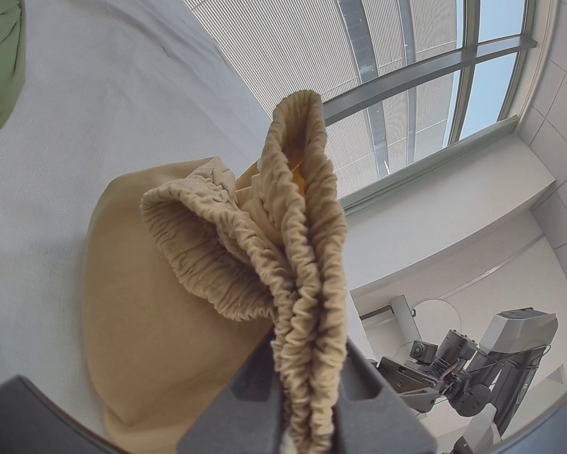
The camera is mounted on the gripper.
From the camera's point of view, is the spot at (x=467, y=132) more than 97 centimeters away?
yes
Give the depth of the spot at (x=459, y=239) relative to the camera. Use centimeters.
155.0 centimeters
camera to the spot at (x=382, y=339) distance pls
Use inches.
84.2 inches
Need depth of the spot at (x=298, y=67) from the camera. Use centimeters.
99.0 centimeters
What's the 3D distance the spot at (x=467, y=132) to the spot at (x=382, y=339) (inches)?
100.7 inches
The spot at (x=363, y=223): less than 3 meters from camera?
yes
